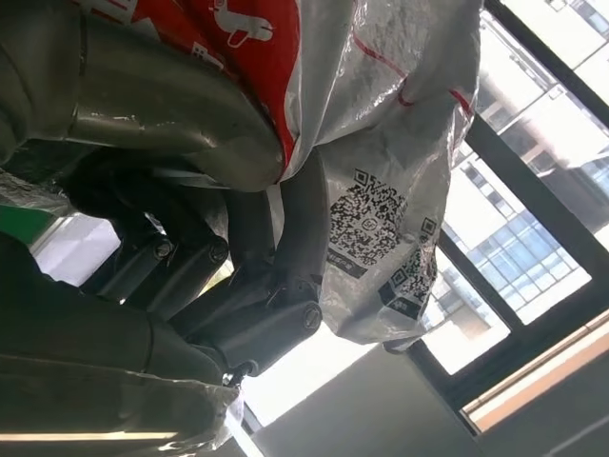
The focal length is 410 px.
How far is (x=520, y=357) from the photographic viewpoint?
2483 millimetres

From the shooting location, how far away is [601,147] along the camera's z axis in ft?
8.342

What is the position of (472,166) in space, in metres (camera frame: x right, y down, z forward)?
(1.074, -0.400, 2.692)

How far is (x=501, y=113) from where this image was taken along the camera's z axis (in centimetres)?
269.5

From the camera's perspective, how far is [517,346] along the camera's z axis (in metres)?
2.493

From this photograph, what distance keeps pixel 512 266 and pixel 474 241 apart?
10.32 inches

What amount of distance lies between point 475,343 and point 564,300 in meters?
0.569

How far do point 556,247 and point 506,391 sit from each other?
915 millimetres

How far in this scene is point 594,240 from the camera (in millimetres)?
2491

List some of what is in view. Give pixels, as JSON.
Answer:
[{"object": "bag", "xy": [375, 189]}]

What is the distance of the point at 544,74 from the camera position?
2.667 m

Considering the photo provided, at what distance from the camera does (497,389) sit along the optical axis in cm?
248.8

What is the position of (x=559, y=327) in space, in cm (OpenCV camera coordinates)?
(149.6, 57.9, 246.3)

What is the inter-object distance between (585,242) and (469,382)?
3.534ft

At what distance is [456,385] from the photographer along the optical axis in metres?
2.509
